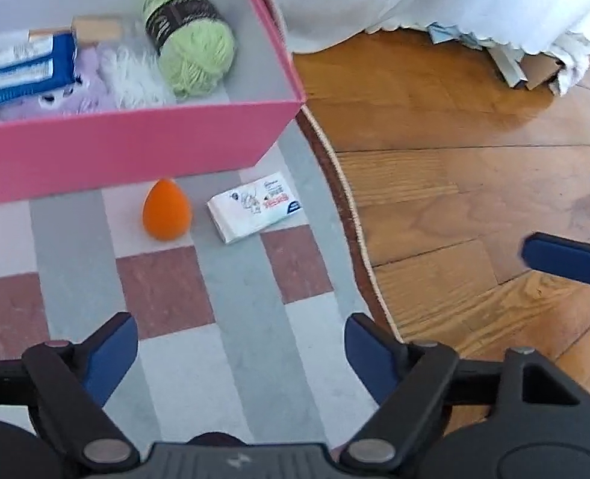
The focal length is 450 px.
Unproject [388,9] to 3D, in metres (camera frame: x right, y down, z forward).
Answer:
(0.126, -0.291, 0.516)

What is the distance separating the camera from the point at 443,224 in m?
0.553

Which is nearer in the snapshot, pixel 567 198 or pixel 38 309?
pixel 38 309

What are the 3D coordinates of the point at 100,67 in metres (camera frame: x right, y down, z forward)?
(-0.180, -0.162, 0.373)

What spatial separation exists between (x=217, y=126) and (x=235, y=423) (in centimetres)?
23.8

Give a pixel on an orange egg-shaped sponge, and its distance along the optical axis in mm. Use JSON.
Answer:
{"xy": [167, 209], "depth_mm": 345}

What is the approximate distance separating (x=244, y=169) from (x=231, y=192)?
50 mm

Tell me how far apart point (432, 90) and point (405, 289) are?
1.173 feet

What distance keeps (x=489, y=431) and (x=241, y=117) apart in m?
0.311

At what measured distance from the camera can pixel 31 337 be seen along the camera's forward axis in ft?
0.960

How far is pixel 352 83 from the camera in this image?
578 millimetres

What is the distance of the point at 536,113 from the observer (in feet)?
2.772

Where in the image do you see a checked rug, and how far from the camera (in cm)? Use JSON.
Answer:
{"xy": [4, 260], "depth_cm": 30.2}

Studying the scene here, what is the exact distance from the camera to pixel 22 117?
326 millimetres

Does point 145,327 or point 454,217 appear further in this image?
point 454,217

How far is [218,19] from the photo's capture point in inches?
15.68

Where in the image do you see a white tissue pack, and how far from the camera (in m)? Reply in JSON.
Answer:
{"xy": [254, 206], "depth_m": 0.401}

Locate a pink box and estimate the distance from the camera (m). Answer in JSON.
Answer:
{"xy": [112, 146], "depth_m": 0.309}

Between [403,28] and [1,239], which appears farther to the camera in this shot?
[403,28]

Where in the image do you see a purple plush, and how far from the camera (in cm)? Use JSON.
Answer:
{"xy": [88, 95], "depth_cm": 34.5}

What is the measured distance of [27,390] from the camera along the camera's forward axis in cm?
8.0

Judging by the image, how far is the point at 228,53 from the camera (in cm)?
40.1
